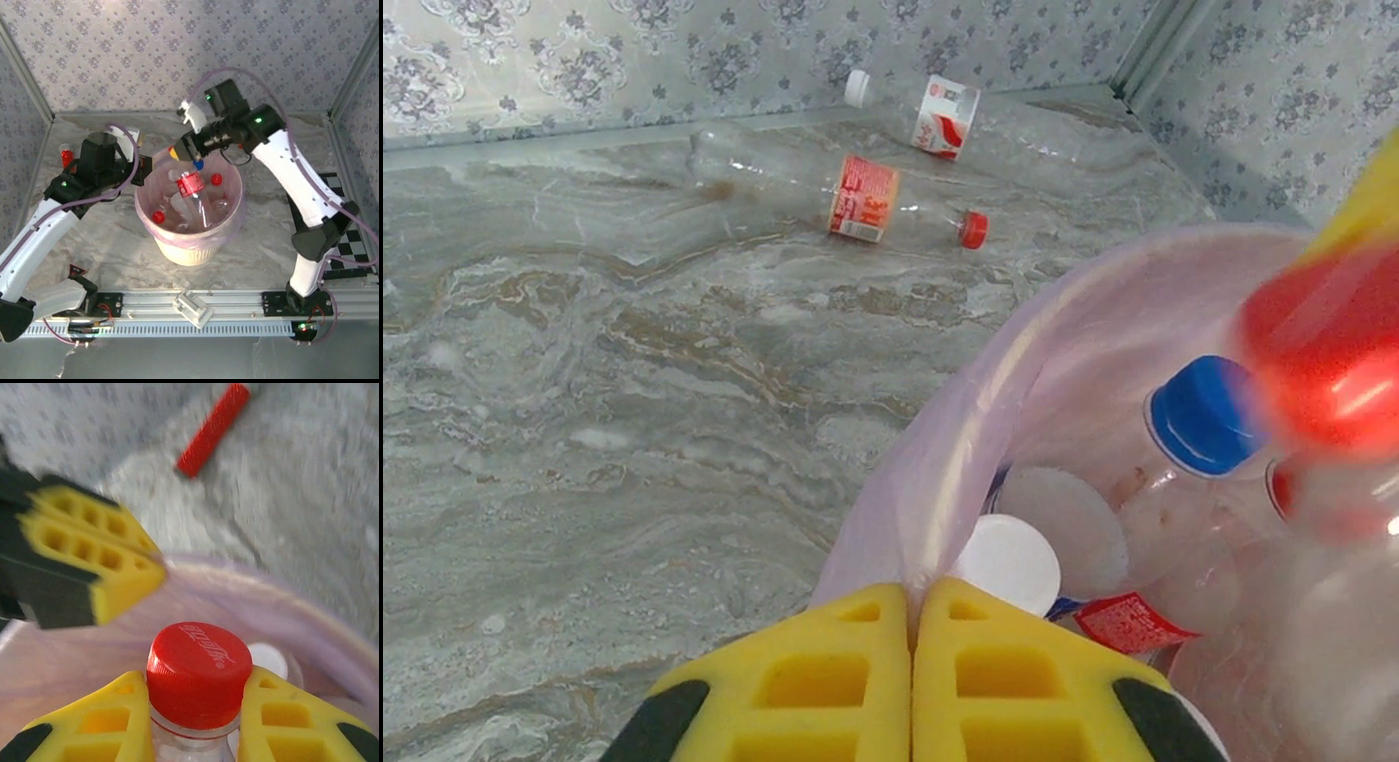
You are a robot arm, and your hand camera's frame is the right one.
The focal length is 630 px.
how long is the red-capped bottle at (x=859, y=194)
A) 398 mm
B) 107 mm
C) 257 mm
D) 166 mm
C
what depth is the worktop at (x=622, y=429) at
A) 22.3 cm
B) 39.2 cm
B
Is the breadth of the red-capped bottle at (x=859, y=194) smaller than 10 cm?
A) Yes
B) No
A
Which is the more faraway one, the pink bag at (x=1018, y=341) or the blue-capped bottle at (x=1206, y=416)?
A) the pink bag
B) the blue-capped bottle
B
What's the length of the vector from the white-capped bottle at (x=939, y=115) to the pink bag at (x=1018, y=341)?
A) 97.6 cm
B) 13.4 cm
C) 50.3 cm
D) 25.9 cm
C
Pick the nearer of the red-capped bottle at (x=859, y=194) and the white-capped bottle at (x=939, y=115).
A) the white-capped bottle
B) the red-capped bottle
B
